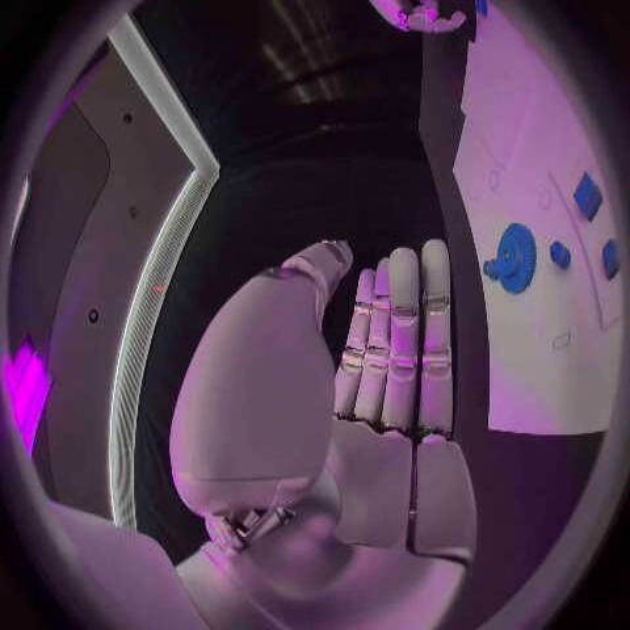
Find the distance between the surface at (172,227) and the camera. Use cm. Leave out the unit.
103.0
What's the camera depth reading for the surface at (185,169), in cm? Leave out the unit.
101.0
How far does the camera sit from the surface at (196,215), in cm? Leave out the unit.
120.0
